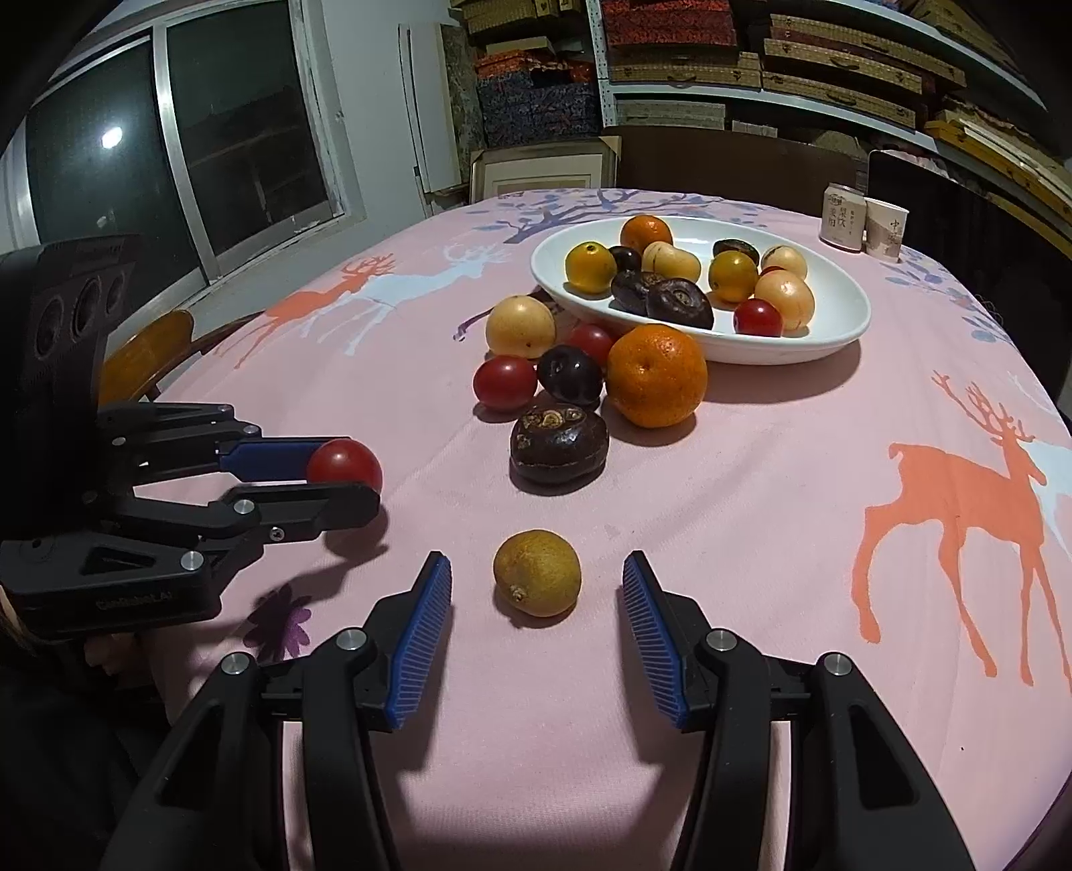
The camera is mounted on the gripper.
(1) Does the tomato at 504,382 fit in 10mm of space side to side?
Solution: nope
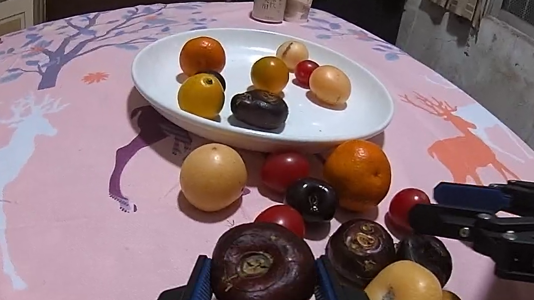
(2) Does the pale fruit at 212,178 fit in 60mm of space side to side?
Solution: yep
